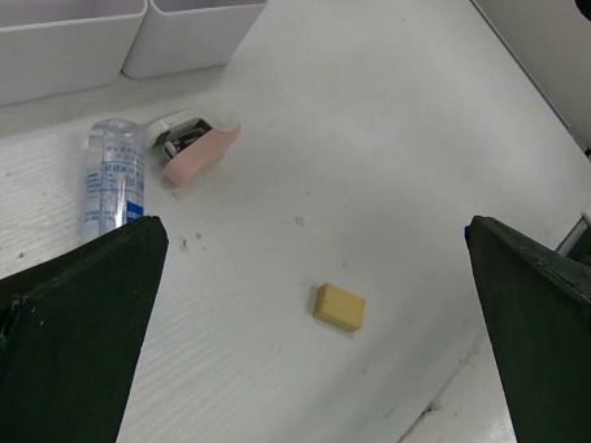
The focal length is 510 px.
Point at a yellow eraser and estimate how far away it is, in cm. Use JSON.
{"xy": [339, 307], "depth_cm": 34.4}
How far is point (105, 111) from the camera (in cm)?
33.1
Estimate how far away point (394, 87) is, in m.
0.518
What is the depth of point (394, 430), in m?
0.334
